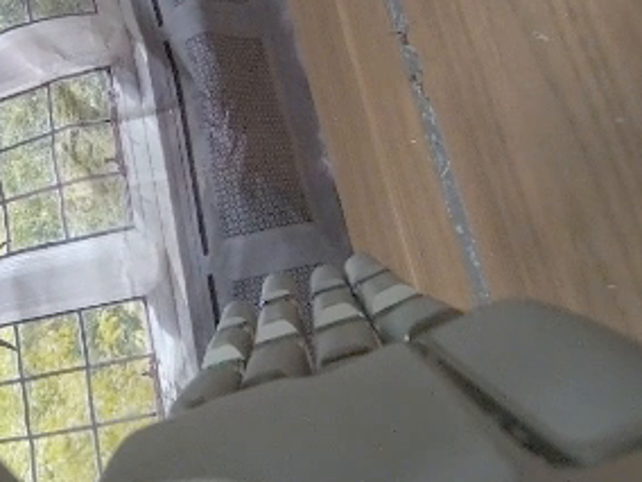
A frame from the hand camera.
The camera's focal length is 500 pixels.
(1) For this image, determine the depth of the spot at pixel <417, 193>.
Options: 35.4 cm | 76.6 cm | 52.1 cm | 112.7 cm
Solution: 35.4 cm
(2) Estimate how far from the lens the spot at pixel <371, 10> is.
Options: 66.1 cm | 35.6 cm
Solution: 35.6 cm
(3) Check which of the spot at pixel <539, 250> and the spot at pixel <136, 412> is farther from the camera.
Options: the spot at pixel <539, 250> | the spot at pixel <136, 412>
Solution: the spot at pixel <136, 412>
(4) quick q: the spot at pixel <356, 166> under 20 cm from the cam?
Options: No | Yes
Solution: No
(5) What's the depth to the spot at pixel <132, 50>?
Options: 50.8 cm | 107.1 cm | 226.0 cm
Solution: 50.8 cm
